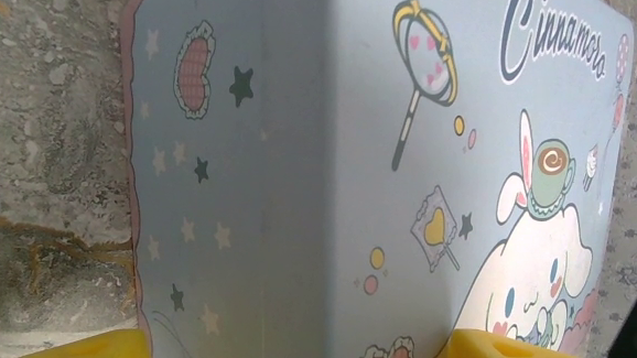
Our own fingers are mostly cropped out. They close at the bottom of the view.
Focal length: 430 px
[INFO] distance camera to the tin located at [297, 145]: 6.1 cm
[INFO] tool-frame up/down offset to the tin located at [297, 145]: up by 5.1 cm
